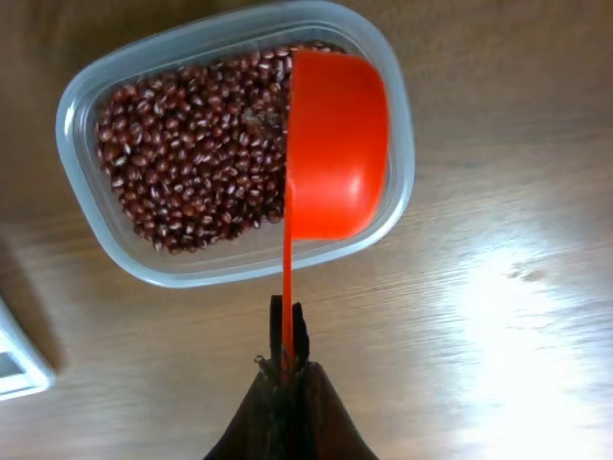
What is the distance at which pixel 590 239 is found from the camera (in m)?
0.277

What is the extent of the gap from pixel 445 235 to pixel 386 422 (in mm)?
169

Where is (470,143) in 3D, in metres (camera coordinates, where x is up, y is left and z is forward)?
(0.053, -0.101, 0.256)

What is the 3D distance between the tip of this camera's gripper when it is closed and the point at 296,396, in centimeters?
1.9

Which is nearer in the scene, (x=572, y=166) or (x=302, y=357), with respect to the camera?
(x=302, y=357)

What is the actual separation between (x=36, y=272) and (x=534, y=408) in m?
0.398

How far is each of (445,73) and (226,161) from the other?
0.447ft

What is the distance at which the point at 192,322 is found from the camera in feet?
1.024

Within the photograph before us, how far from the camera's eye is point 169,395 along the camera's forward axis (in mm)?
340

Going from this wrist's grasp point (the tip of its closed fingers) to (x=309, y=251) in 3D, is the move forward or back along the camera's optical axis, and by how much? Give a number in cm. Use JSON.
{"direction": "forward", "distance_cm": 11.4}

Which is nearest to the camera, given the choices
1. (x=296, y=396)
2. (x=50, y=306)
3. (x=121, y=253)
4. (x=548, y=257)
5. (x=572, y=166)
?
(x=296, y=396)

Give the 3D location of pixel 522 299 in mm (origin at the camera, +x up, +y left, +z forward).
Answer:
(-49, -153, 295)

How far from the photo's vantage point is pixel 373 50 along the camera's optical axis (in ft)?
0.563

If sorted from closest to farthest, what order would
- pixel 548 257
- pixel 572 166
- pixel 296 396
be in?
pixel 296 396, pixel 572 166, pixel 548 257

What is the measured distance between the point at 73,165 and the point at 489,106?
23.0cm

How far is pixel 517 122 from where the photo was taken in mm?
250

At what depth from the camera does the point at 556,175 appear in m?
0.262

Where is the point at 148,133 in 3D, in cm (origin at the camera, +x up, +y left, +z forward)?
(4.8, 7.8, 20.3)

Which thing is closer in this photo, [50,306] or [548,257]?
[548,257]

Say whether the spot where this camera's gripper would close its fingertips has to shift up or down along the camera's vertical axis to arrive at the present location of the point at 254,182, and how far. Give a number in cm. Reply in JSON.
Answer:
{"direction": "up", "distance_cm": 6.1}

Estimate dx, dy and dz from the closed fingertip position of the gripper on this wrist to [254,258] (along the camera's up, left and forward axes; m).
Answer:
(0.019, 0.026, 0.130)

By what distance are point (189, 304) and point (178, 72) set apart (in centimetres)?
17.3

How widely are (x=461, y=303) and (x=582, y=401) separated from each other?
138mm

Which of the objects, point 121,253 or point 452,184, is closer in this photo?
point 121,253

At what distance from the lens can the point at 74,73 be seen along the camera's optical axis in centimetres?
24.7

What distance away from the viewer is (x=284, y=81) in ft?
0.678

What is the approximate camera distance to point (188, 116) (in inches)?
8.07
